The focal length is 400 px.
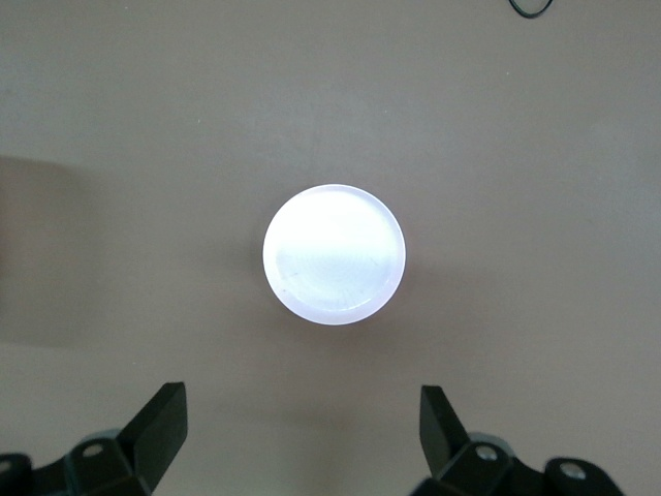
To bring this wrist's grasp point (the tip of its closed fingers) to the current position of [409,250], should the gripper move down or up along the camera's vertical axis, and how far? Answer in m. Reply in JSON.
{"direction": "up", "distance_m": 0.059}

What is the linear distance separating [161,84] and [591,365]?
0.692 metres

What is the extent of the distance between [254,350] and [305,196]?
8.92 inches

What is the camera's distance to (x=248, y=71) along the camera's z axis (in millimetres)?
505

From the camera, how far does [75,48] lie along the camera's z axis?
50.5cm

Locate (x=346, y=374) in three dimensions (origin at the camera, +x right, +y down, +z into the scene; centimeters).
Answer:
(1.9, 17.5, 56.2)

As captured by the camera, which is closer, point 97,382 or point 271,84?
point 271,84

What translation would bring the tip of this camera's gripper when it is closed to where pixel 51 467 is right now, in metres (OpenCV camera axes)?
(-0.064, -0.002, -0.059)

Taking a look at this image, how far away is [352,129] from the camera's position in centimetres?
51.3

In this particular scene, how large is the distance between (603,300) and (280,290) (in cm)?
43.9

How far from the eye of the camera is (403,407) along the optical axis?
0.567 m

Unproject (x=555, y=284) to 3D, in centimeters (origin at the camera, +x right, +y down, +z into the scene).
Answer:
(30.0, 4.7, 53.8)

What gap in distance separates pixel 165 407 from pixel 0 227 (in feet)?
1.893

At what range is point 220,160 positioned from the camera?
522 millimetres

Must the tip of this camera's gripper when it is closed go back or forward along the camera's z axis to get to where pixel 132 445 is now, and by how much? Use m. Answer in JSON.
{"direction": "back", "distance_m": 0.051}

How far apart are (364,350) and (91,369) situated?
0.391 meters

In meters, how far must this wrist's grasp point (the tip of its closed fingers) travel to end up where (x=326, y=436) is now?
0.463

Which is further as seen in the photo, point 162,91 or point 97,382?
point 97,382

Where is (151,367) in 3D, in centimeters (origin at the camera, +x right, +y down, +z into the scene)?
(-25.9, 16.7, 56.6)

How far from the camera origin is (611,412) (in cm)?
56.3

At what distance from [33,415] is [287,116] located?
566 mm

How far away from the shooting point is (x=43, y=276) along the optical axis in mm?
549

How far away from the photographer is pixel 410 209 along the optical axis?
0.527 meters

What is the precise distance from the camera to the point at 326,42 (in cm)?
49.8

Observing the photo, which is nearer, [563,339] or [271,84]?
[271,84]
